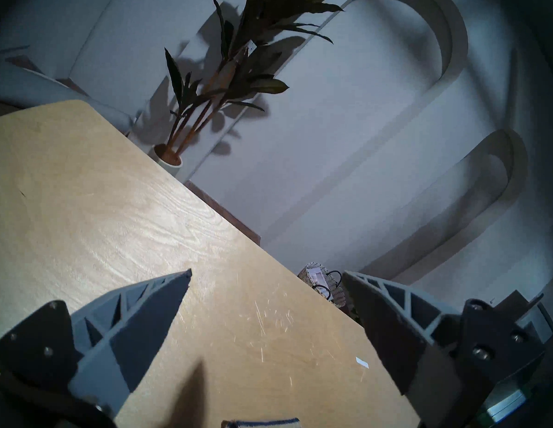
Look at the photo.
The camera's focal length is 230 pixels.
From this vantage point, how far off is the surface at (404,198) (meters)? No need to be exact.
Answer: 1.61 m from the camera.
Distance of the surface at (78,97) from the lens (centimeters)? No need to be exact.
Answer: The surface at (78,97) sits about 106 cm away.
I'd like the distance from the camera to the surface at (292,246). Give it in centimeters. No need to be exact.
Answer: I'd estimate 184 cm.
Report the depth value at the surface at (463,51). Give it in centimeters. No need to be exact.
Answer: Depth: 114 cm.
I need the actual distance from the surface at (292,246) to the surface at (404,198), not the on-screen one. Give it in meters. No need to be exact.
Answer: ~0.93 m
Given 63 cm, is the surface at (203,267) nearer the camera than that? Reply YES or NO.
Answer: YES
